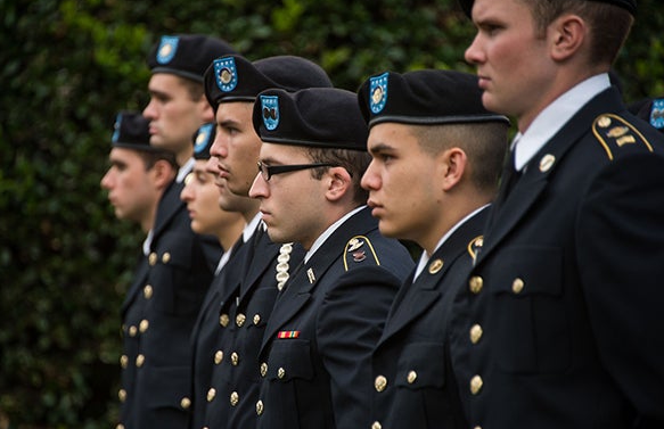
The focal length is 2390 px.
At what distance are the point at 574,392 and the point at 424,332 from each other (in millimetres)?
1147

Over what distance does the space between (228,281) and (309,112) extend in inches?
71.2

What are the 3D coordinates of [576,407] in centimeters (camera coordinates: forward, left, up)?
(476, -49, -39)

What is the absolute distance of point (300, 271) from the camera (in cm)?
757

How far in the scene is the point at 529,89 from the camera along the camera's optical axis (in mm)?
5190

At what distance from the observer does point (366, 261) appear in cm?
703

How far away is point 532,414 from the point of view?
4.82 meters

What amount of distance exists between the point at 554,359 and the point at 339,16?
8.40 m

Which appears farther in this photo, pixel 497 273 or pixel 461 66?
pixel 461 66

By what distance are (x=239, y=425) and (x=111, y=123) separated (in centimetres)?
679

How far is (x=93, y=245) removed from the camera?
14734mm

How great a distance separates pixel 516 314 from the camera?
4.90m

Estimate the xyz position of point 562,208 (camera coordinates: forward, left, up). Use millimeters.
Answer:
(4889, -470, 12)

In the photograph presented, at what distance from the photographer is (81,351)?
14.6 m

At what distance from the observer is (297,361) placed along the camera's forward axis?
6976mm

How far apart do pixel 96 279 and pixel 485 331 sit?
31.8 ft

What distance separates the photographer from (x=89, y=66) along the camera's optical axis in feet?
47.9

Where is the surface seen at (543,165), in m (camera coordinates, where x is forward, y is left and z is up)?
(5.08, -0.45, 0.10)

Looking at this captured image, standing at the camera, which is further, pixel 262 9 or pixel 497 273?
pixel 262 9

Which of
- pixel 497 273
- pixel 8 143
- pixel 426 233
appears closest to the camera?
pixel 497 273

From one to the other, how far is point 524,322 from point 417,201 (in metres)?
1.30

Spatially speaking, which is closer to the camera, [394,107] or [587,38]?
[587,38]

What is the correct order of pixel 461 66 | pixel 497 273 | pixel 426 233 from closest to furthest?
pixel 497 273 < pixel 426 233 < pixel 461 66
